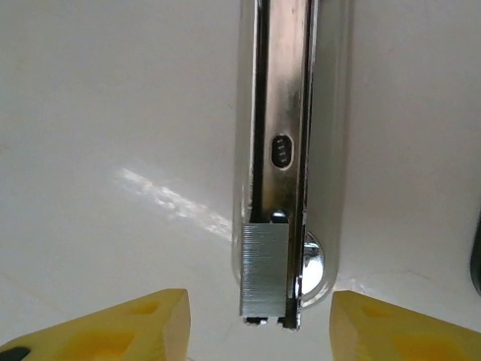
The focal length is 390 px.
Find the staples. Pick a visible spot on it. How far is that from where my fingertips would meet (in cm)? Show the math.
Where the fingertips would meet: pixel (260, 308), depth ≈ 9.4 cm
Staples: pixel (265, 269), depth ≈ 10.3 cm
Ahead = object depth − fingertip depth = 10.3 − 9.4 = 0.9 cm
Right of the fingertips ≈ 0.1 cm
Down from the fingertips ≈ -0.7 cm
Straight-line distance = √(ahead² + right² + down²) = √(0.9² + 0.1² + (-0.7)²) = 1.1 cm
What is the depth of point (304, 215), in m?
0.10
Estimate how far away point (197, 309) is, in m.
0.15
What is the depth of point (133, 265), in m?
0.15
